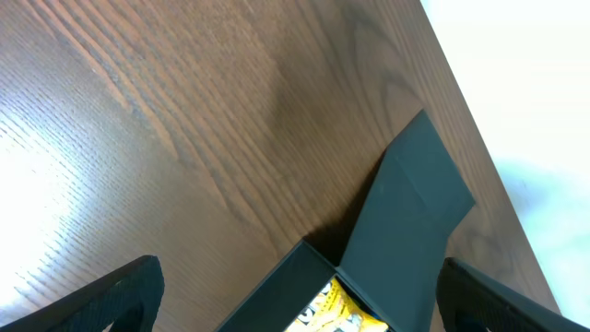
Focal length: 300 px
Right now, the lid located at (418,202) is 38 centimeters from the gripper tips.
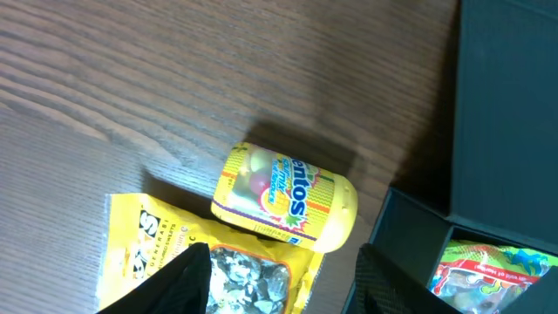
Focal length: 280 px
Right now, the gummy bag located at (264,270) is 13 centimeters from the gripper tips.
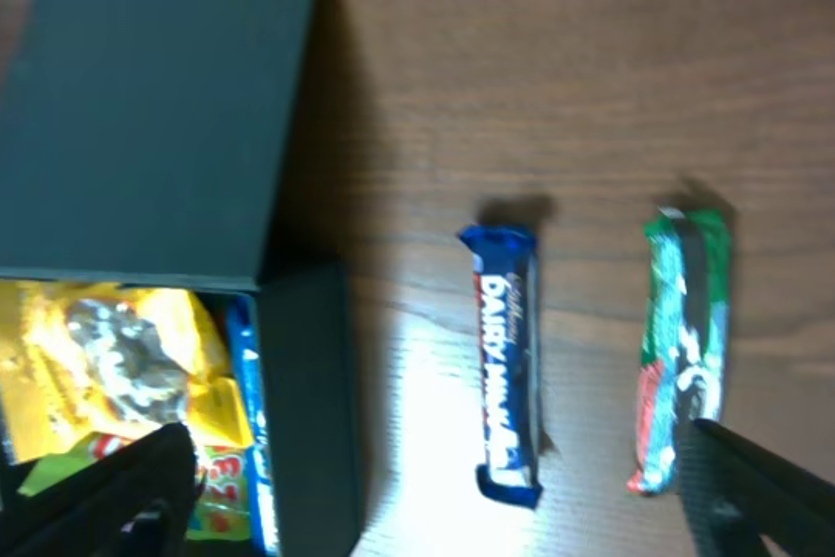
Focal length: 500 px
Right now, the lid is 22 centimeters from the gripper tips.
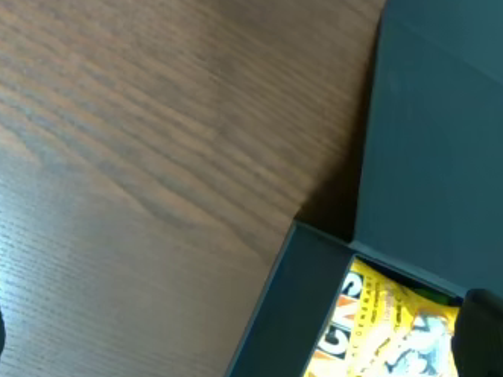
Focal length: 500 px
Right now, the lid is 27 centimeters from the gripper tips.
